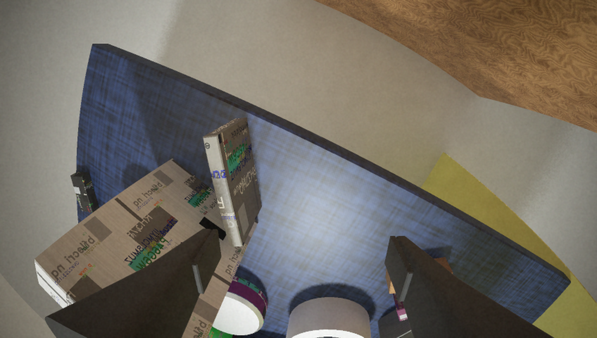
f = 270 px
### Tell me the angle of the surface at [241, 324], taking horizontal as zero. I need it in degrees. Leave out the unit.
0

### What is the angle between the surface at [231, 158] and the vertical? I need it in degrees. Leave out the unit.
0

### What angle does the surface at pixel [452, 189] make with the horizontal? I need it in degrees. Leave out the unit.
90

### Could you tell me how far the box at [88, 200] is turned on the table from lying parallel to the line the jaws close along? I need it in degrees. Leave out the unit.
88

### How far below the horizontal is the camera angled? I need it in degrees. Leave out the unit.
68

